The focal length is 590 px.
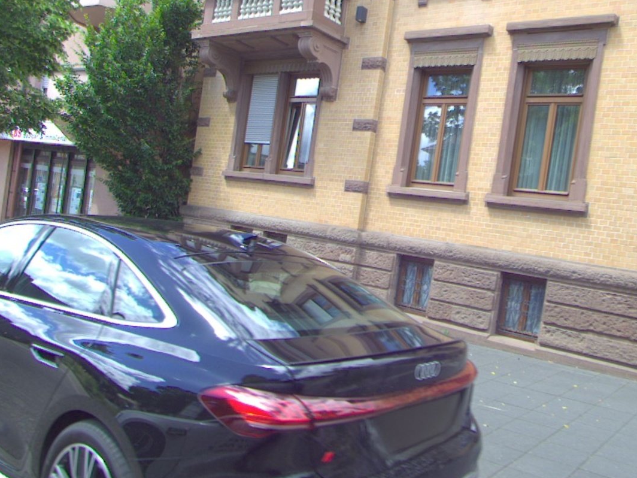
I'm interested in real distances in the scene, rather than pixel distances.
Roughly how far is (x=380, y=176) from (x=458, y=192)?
5.53 ft

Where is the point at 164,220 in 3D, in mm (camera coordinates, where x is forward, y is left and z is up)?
(14341, 3488, 419)

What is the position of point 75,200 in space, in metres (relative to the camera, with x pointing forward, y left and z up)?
(19.94, 7.53, 1.15)

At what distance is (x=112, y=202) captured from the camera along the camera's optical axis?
18.1 m

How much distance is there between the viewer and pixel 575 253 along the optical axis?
803 cm

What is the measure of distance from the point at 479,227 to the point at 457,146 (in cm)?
162

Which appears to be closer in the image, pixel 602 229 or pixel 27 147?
pixel 602 229

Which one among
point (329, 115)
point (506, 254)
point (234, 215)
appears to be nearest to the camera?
point (506, 254)

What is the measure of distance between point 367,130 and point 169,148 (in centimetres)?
515

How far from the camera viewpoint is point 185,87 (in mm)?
13731

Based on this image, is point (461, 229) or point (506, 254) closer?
point (506, 254)

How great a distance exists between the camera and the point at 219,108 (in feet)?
44.3

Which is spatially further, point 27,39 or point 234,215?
point 234,215

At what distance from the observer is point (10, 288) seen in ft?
10.3

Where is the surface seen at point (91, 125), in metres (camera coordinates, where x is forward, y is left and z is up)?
(13.85, 4.90, 2.38)

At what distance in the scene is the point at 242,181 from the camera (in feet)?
42.1

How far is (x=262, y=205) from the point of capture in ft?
40.5

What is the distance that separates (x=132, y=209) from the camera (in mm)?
14405

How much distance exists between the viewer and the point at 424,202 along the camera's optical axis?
9797 mm

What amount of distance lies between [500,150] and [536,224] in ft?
4.19

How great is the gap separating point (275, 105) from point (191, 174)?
3.01 meters

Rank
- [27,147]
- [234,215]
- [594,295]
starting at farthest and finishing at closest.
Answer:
[27,147], [234,215], [594,295]

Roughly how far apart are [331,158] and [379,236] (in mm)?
1823
